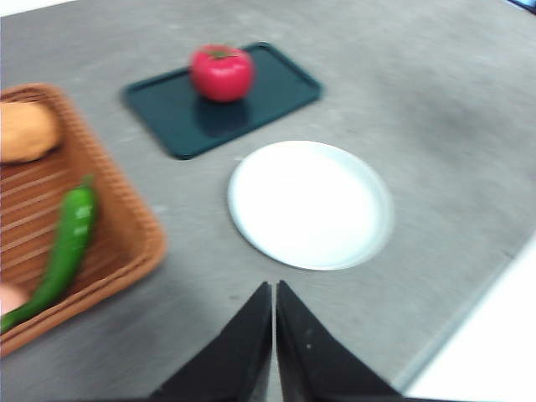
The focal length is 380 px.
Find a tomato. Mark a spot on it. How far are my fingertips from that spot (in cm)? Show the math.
Where the fingertips would meet: pixel (277, 292), depth ≈ 12.3 cm
Tomato: pixel (223, 72), depth ≈ 50.8 cm
Ahead = object depth - fingertip depth = 50.8 - 12.3 = 38.5 cm
Right of the fingertips ≈ -6.9 cm
Down from the fingertips ≈ -20.2 cm
Straight-line distance = √(ahead² + right² + down²) = √(38.5² + (-6.9)² + (-20.2)²) = 44.0 cm
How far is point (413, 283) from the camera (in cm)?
41.0
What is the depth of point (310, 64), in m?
0.638
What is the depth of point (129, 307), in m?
0.364
